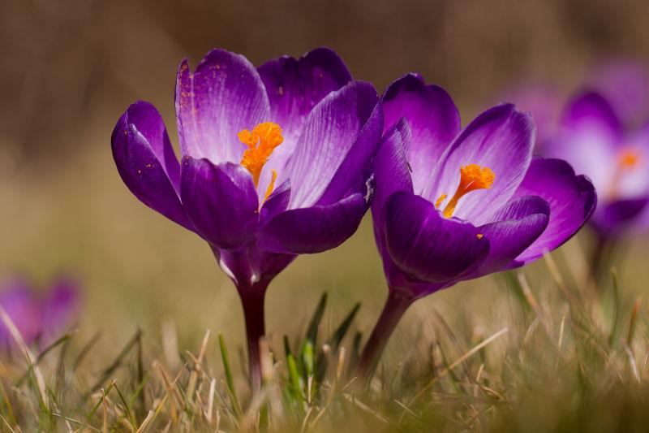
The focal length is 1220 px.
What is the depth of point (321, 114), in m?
0.28
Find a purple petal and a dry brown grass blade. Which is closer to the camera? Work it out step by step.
Purple petal: at (148, 162), depth ~ 26.6 cm
Dry brown grass blade: at (457, 364), depth ~ 31.2 cm
Depths: 26.6 < 31.2
Closer: purple petal
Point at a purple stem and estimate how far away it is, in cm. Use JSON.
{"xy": [254, 330], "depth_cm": 29.2}
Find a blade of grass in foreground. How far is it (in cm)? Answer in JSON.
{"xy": [229, 377], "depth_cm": 29.4}
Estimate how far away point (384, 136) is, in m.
0.27
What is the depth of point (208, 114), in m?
0.29
